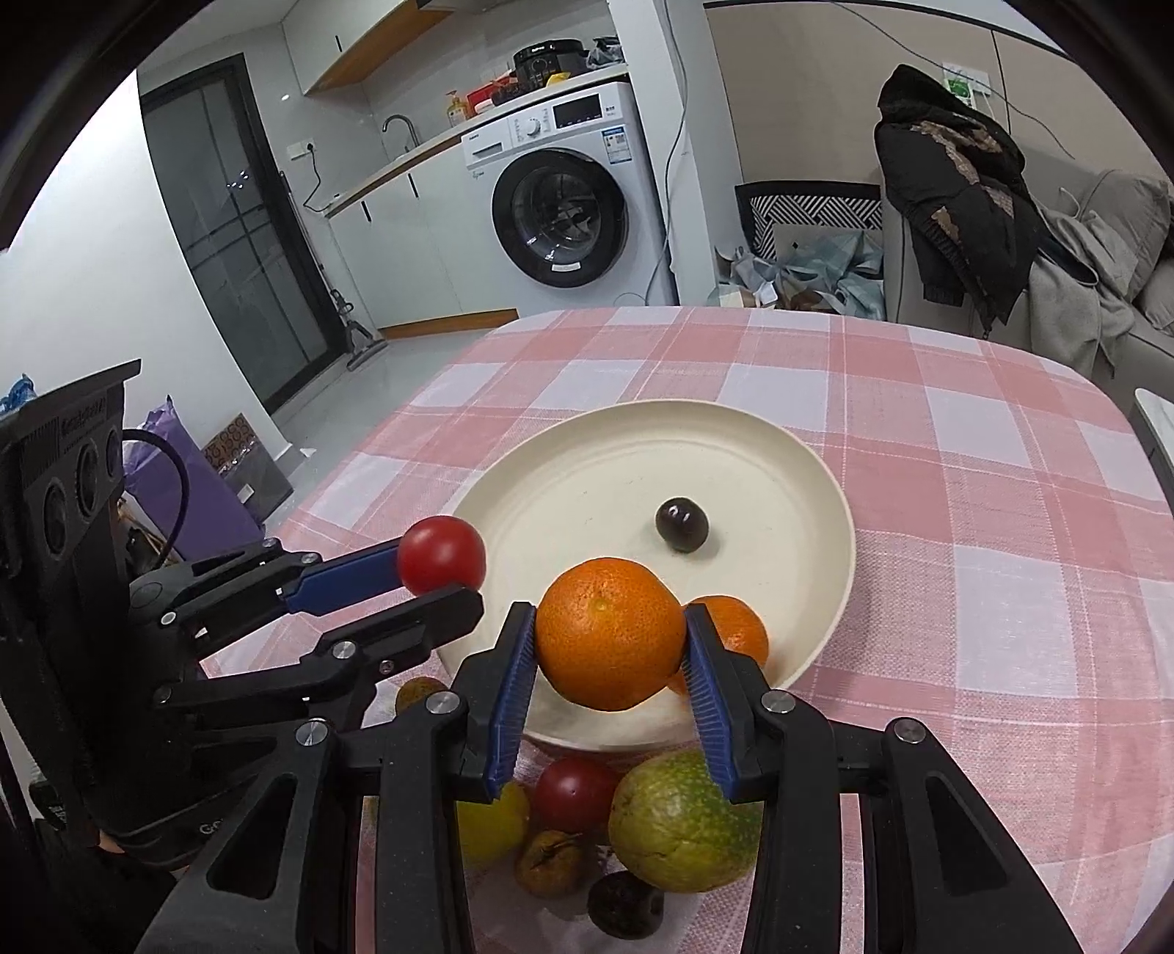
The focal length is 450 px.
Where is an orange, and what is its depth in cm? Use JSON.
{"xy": [609, 627], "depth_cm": 10.1}
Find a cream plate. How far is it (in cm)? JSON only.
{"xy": [580, 492], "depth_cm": 25.2}
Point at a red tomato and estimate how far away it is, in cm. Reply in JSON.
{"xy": [442, 551], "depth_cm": 14.2}
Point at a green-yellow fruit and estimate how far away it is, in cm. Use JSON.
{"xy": [674, 829], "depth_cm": 9.3}
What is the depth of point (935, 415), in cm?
23.6
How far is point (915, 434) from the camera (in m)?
0.230
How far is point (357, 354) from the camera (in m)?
2.051
